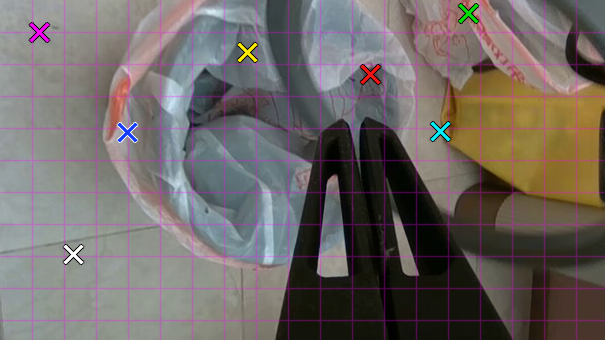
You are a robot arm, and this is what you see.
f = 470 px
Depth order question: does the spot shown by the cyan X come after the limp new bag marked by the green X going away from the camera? yes
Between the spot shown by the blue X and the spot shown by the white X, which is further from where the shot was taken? I think the spot shown by the white X.
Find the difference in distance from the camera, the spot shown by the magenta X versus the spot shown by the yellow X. Close to 13.9 cm.
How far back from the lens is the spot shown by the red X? Its depth is about 45.0 cm.
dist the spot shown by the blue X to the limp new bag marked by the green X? Close to 56.9 cm.
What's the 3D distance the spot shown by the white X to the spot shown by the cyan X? 68.2 cm
